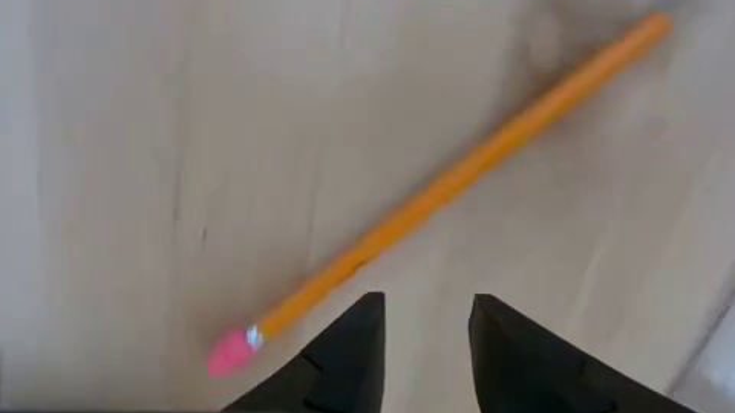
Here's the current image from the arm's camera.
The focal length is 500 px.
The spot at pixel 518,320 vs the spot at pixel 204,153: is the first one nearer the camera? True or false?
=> true
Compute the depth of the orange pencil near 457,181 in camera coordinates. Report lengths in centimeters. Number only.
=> 15
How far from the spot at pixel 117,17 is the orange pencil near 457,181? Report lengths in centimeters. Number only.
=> 11
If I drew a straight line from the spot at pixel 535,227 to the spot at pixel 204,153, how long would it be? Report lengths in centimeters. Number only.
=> 11
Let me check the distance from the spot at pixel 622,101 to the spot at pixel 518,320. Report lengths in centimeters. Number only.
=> 9
